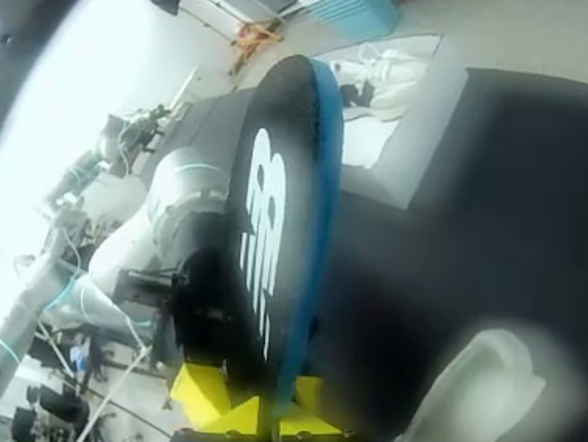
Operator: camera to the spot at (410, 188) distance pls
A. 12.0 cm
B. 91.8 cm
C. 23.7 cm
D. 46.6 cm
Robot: D
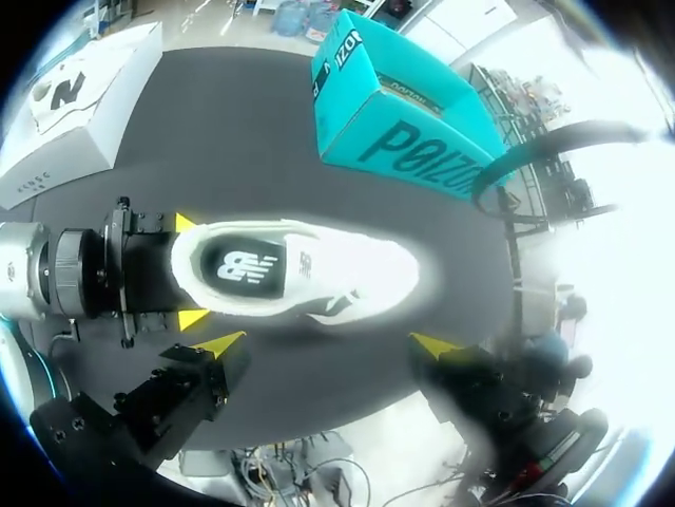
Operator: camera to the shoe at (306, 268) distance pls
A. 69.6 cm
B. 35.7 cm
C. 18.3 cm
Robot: C
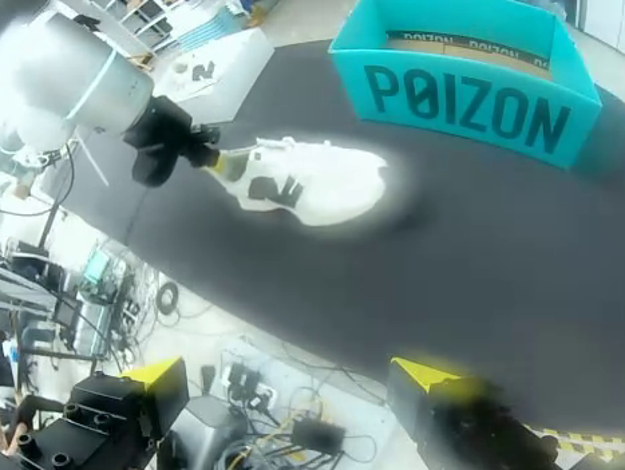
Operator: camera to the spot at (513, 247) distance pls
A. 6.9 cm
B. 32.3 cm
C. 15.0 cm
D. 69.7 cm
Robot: B
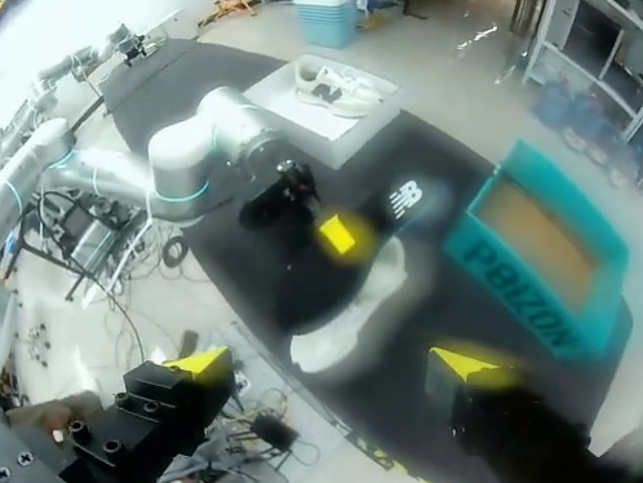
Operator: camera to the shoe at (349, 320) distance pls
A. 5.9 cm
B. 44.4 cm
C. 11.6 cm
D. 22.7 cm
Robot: B
